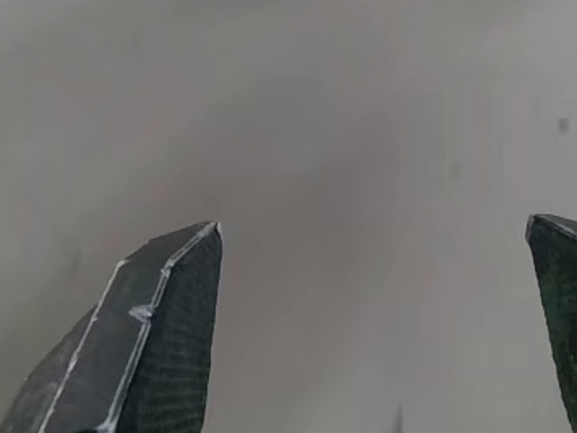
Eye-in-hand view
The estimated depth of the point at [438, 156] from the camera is 192 mm.
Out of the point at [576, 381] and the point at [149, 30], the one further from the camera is the point at [149, 30].
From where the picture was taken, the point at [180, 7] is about 223 mm away.
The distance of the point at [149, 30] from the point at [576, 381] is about 180 mm.
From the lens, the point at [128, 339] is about 68 mm away.
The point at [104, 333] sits 69 mm from the camera.
